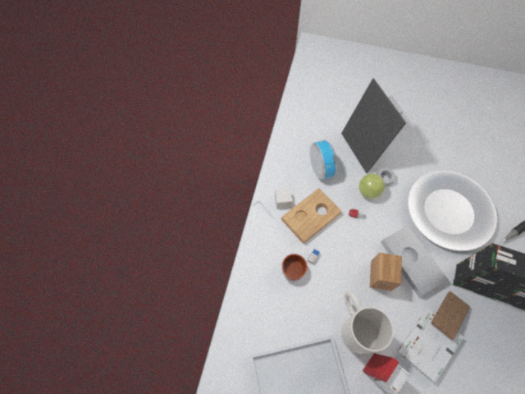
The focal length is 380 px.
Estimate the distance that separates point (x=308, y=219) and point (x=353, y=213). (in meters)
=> 0.102 m.
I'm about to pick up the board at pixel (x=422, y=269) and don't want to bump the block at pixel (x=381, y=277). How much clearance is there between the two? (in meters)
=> 0.008 m.
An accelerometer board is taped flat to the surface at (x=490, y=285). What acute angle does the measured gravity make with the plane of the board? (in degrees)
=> 0 deg.
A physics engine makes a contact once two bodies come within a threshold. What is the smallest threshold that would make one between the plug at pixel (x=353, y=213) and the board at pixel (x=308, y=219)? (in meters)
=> 0.017 m.
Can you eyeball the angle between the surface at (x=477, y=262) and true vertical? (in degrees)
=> 0 deg.
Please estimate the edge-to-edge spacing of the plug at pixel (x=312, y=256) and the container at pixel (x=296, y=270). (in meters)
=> 0.011 m.
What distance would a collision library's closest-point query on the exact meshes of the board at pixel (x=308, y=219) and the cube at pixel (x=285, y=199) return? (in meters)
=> 0.008 m.
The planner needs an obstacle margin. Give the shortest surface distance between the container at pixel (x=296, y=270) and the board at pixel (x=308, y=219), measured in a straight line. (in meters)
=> 0.036 m.
